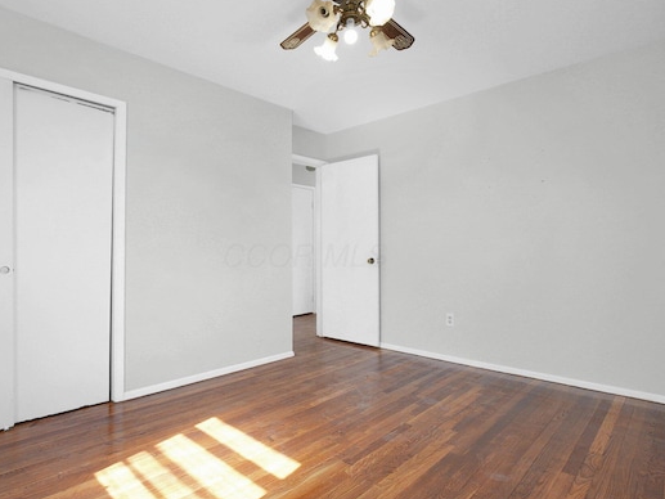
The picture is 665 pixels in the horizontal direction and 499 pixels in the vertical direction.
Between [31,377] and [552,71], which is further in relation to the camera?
[552,71]

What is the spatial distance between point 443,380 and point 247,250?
2131 millimetres

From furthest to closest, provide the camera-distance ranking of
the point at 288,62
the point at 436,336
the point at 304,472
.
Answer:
the point at 436,336, the point at 288,62, the point at 304,472

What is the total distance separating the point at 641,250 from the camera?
3.01 meters

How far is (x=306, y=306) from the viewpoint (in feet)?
22.2

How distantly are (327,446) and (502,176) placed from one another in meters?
2.84

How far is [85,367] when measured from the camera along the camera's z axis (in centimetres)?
258

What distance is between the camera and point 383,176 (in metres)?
4.43

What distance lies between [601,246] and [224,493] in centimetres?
322

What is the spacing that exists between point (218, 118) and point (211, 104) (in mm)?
128

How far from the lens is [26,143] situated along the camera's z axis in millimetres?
2332

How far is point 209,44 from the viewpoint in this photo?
9.02ft

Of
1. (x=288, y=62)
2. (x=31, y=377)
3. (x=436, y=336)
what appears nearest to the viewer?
(x=31, y=377)

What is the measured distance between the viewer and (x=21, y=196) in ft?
7.54

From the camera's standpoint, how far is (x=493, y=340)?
12.0ft

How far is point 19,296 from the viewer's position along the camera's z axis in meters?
2.29

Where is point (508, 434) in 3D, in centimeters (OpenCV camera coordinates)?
(106, 112, 237)

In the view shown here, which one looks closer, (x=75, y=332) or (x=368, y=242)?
(x=75, y=332)

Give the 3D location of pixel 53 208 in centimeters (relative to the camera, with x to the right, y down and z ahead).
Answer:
(-190, -28, 243)

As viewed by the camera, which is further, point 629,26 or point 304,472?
point 629,26

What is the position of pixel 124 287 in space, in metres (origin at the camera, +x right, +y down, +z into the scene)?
(-1.58, 0.29, 2.73)

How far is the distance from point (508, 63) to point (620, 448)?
2815 mm

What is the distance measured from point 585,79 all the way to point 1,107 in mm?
4258
